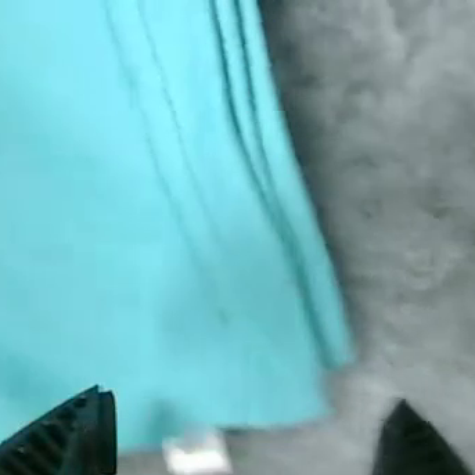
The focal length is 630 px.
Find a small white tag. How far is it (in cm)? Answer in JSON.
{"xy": [194, 456], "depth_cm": 16.8}
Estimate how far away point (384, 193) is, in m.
0.141
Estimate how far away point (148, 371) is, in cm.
16.1
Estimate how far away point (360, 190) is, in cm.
14.2
